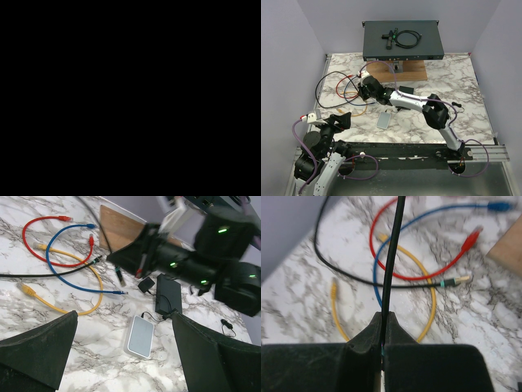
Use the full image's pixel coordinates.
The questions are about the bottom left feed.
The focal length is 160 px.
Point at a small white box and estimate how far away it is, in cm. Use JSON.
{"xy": [139, 336], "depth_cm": 42.4}
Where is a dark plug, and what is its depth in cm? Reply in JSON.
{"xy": [119, 276], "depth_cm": 35.3}
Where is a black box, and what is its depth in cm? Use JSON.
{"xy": [168, 294], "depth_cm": 56.3}
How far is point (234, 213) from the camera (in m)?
0.220
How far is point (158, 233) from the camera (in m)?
0.268
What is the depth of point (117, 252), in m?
0.326
